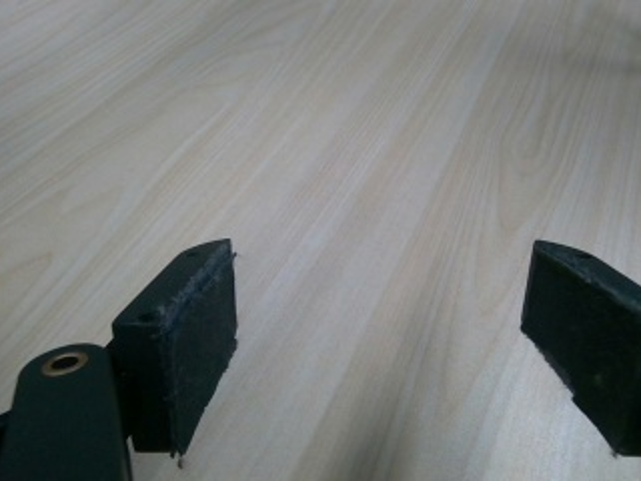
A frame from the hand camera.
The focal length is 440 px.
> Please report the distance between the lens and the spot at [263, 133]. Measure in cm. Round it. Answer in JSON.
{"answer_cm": 23}
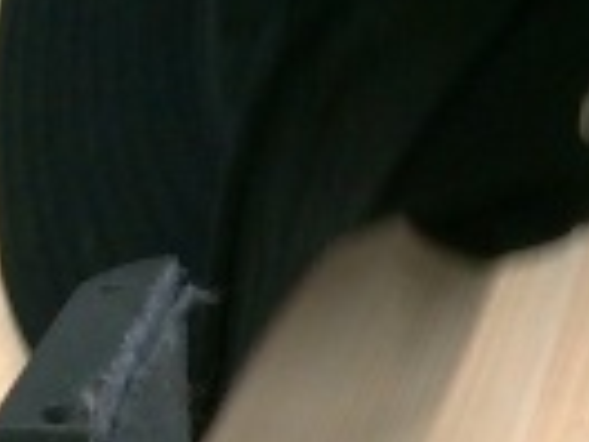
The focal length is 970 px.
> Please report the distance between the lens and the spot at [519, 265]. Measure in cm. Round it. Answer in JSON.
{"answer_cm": 32}
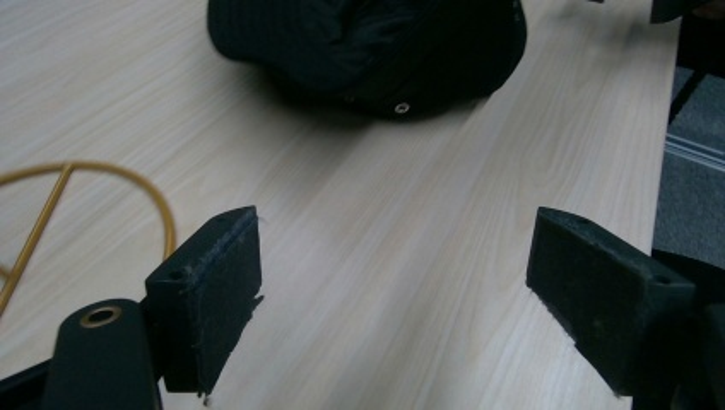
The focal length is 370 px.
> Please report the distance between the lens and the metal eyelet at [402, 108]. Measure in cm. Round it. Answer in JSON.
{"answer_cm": 25}
